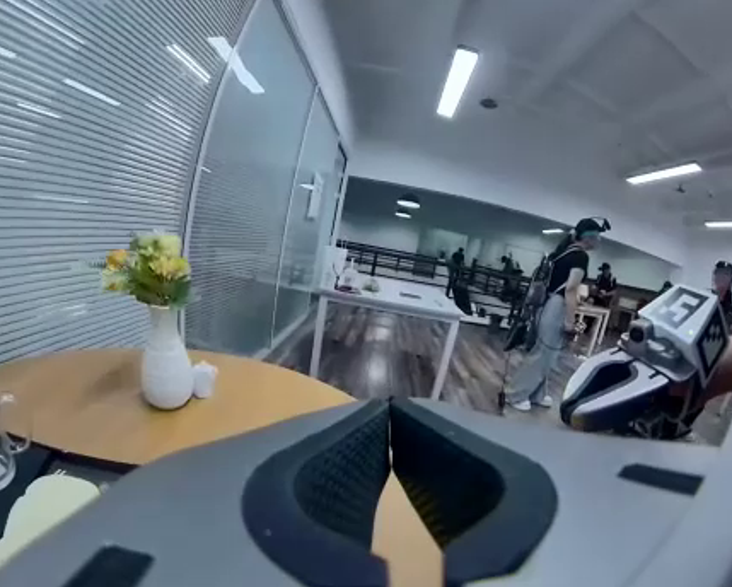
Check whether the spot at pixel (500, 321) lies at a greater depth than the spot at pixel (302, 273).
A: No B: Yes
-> B
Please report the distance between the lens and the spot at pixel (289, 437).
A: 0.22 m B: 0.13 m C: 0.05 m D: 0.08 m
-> D
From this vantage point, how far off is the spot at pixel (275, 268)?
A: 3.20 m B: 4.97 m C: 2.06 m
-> C
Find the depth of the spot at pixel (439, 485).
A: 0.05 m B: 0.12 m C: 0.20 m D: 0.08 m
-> D
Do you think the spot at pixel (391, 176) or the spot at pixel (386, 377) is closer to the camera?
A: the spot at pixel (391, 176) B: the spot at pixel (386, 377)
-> B
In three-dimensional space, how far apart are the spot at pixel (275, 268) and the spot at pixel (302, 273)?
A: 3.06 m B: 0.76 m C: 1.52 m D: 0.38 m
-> B
